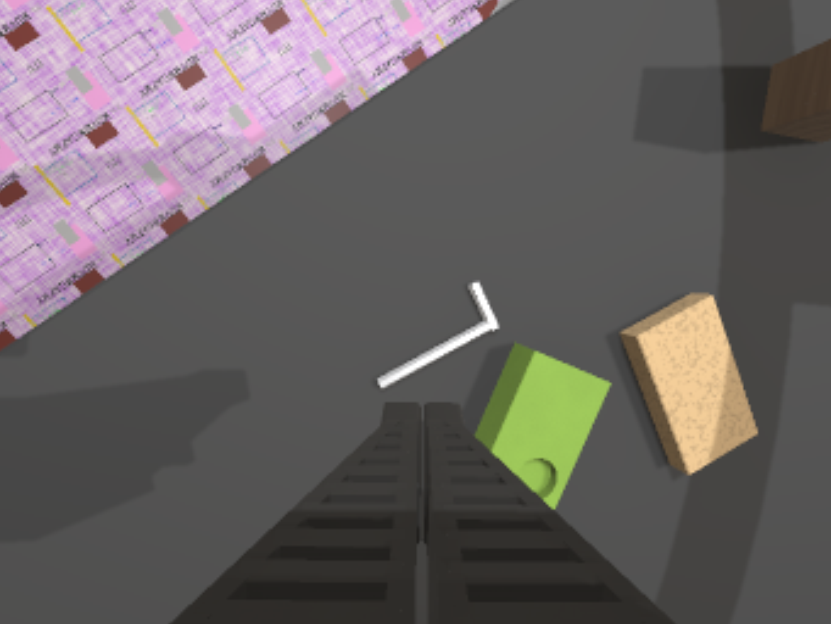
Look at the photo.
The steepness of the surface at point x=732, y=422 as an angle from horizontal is 0°.
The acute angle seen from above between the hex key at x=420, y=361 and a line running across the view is 27°.
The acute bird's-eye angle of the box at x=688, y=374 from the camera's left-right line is 64°.
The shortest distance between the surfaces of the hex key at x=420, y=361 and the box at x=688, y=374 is 6.9 cm.
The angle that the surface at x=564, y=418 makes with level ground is 0°.
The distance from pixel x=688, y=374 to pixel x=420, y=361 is 14.1 cm.
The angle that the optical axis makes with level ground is 79°.
